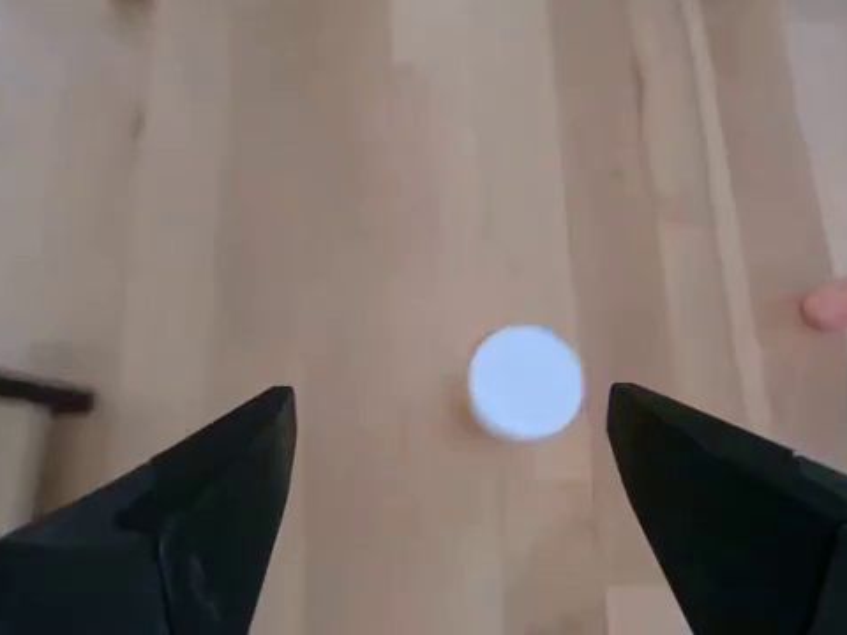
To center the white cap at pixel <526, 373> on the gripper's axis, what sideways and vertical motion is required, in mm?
right 36 mm and down 45 mm
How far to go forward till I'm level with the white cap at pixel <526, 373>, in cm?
10.7 cm
